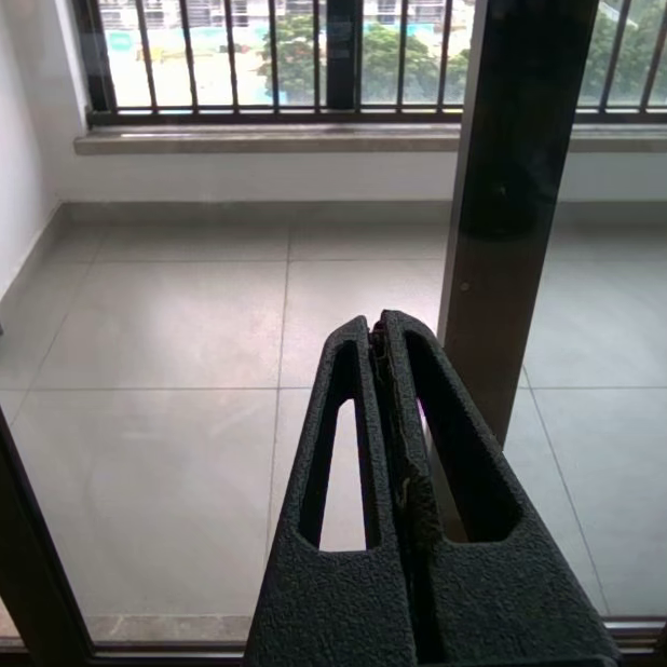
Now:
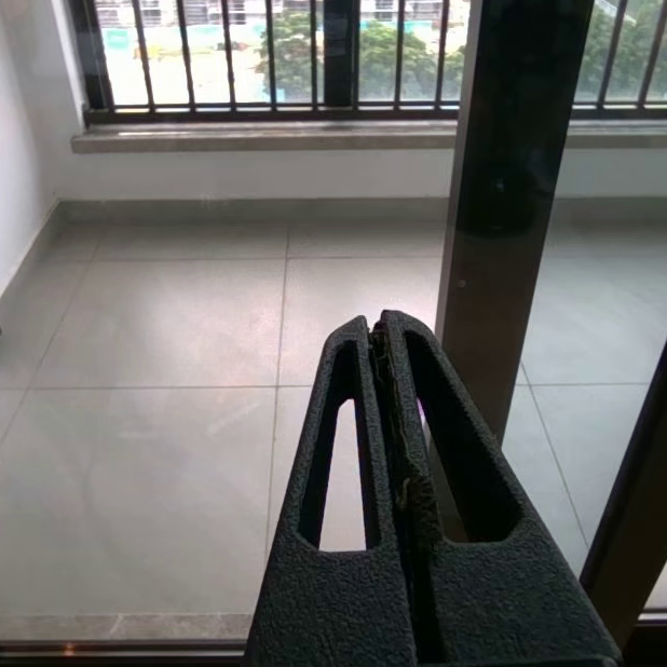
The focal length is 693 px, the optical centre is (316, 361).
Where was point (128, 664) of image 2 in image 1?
[129, 665]
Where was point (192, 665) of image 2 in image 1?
[192, 666]
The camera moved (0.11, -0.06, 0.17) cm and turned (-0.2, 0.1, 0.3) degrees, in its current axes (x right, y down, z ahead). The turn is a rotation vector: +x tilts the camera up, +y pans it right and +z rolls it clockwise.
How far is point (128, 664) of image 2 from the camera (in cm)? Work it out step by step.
In image 1: (129, 665)
Lens distortion: small
Without the rotation = (129, 665) rotated by (0.2, -0.1, -0.3) degrees = (130, 663)
Disparity in x = 130 - 128 = 2 px, too small to triangulate
Depth by eye ≈ 103.6 cm
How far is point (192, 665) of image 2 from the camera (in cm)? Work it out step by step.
In image 1: (192, 666)
Lens distortion: small
Without the rotation = (192, 666) rotated by (0.2, -0.1, -0.3) degrees = (193, 664)
Disparity in x = 193 - 192 = 1 px, too small to triangulate
Depth by eye ≈ 104.3 cm
